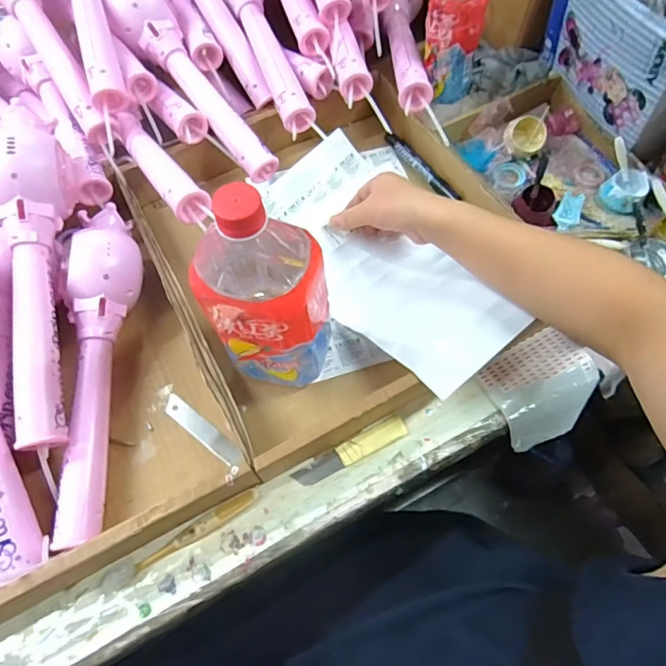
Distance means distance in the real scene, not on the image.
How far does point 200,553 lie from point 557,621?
0.895 feet

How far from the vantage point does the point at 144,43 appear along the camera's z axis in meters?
0.53

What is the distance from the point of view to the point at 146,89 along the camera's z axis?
516mm

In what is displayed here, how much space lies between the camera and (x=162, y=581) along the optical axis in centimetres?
39.0

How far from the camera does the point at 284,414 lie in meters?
0.45

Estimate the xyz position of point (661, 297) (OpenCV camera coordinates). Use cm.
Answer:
(22.6, -2.4, 33.0)

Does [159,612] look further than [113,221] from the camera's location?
No

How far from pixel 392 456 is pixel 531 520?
77.9 centimetres

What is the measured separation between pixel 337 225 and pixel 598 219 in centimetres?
30.1

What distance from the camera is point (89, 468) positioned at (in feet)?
1.29

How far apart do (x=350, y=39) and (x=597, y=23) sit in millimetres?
258

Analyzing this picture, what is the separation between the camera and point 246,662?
0.45 meters

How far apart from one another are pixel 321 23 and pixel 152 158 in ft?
0.84

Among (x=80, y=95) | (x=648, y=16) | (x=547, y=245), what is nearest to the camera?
(x=547, y=245)

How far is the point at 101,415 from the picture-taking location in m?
0.41

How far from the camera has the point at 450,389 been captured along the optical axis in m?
0.40

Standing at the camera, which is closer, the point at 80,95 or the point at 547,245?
the point at 547,245

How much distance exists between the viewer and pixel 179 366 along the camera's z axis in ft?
1.54

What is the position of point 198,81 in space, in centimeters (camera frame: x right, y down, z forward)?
(-15.1, -28.3, 52.6)

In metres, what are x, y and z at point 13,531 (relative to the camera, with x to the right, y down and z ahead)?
(-0.245, 0.152, 0.363)

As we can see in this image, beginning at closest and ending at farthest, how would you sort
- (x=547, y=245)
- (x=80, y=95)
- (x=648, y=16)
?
(x=547, y=245)
(x=648, y=16)
(x=80, y=95)

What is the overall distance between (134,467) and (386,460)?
22.8cm

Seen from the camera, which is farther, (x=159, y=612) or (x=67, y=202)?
(x=67, y=202)
